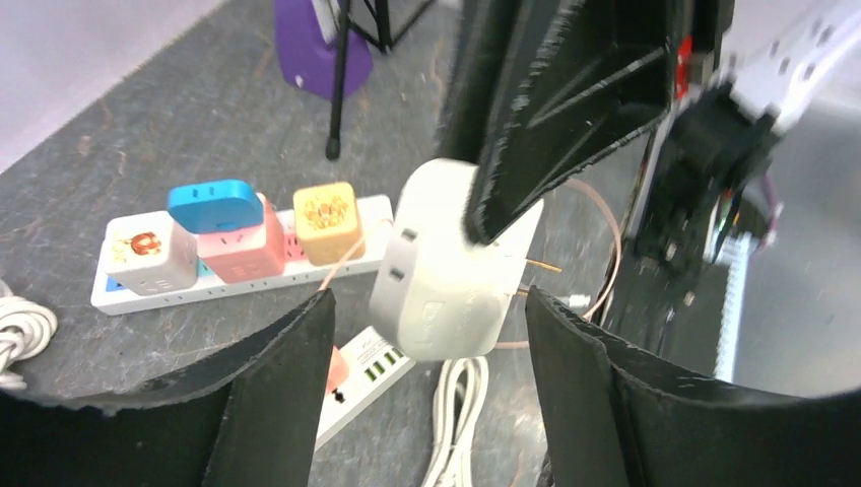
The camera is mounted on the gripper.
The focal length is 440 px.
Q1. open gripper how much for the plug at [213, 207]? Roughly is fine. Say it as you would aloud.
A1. Sixty-seven millimetres

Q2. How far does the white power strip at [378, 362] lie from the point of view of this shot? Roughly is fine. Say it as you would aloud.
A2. Three hundred ninety millimetres

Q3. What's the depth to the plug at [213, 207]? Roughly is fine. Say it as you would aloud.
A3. Three hundred forty-eight millimetres

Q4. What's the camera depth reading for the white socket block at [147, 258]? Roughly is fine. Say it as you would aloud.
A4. Three hundred seventy-six millimetres

